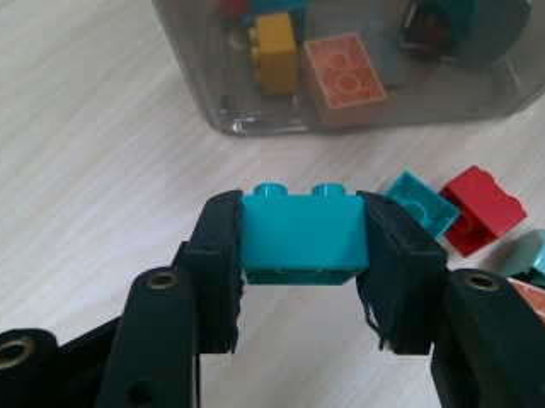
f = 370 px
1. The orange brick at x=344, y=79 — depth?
17.0 cm
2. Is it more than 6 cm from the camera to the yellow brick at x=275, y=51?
yes
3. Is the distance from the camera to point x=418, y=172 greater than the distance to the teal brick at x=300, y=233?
yes
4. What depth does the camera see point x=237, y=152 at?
21.4 cm
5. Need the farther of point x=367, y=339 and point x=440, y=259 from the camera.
point x=367, y=339
